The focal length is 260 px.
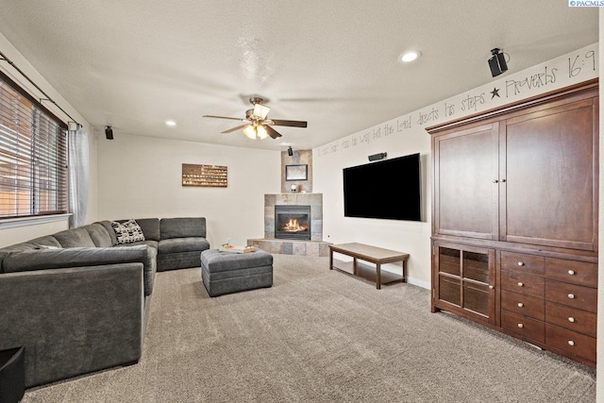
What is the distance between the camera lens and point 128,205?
5.07 metres

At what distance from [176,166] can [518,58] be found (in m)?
5.66

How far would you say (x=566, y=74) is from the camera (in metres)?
2.32

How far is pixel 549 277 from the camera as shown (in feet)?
6.46

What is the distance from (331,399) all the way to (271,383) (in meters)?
0.41

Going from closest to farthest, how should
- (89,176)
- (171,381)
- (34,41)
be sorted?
(171,381)
(34,41)
(89,176)

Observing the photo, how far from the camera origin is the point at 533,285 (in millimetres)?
2061

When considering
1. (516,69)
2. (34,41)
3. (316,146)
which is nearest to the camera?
(34,41)

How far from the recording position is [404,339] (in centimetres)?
224

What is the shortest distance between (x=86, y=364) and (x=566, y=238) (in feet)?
11.6

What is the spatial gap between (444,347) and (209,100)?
3.64 m

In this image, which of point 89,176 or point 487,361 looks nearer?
point 487,361

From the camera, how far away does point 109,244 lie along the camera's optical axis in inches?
151

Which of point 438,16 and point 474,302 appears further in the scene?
point 474,302

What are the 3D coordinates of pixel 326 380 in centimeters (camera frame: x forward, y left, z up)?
(172, -16, -121)

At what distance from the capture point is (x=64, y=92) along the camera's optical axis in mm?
3098

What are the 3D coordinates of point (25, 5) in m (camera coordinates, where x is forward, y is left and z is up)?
(1.71, 1.85, 1.31)

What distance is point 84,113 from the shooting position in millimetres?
3840

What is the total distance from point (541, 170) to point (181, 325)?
342 cm

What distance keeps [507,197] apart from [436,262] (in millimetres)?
948

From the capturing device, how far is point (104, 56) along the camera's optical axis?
231 centimetres

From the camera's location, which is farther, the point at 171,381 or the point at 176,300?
the point at 176,300

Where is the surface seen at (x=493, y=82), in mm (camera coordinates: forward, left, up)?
(2830, -2116, 1317)
